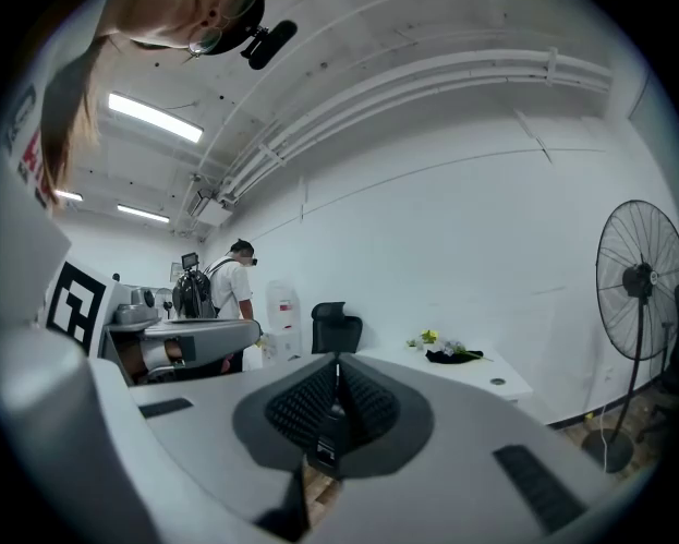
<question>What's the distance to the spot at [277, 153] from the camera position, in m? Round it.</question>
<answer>1.60 m</answer>
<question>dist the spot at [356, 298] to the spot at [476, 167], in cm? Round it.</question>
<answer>147 cm</answer>
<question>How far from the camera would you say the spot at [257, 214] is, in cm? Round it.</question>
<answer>251 cm</answer>
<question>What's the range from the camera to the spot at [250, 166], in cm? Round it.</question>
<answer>169 cm</answer>
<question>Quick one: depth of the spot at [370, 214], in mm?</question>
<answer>1394 mm</answer>
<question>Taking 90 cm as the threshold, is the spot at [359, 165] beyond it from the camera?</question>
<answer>yes</answer>
